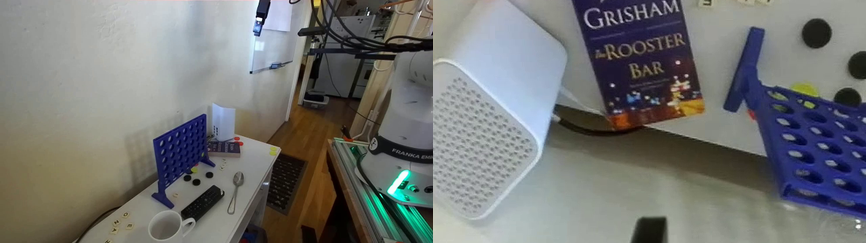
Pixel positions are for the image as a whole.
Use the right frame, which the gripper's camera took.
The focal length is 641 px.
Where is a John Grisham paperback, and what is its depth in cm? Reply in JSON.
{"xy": [634, 31], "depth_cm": 65.2}
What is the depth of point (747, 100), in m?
0.664
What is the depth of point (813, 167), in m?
0.543
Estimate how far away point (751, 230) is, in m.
0.730
